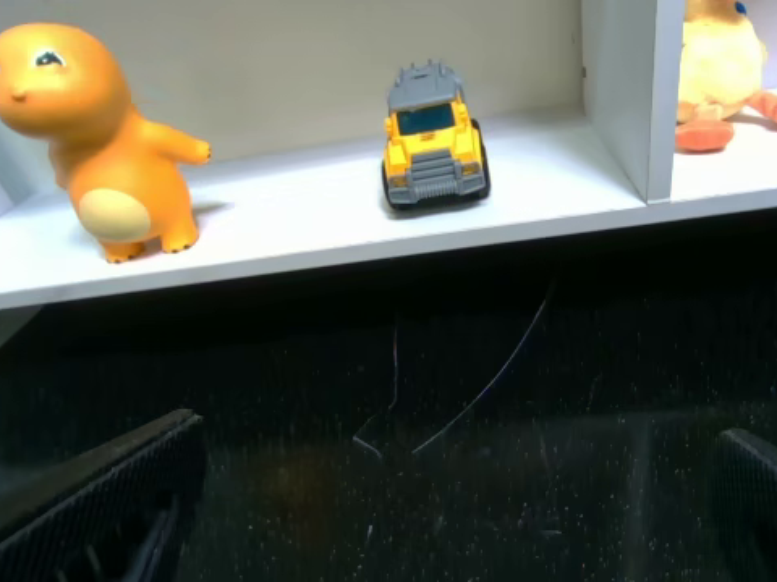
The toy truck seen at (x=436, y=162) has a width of 5.5 cm.
